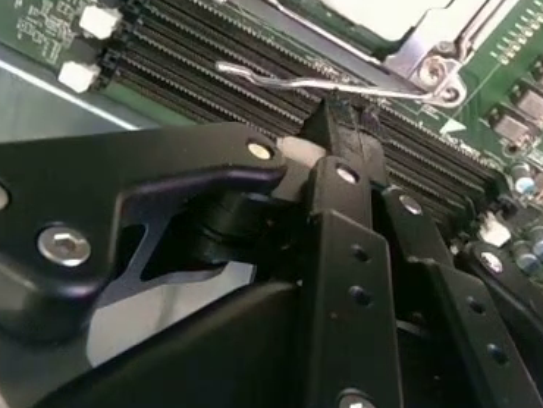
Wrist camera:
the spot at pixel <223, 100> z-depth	194 mm.
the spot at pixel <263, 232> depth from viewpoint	113 mm.
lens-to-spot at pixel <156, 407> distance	63 mm.
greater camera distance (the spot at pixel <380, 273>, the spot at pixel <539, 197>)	The spot at pixel <539, 197>.
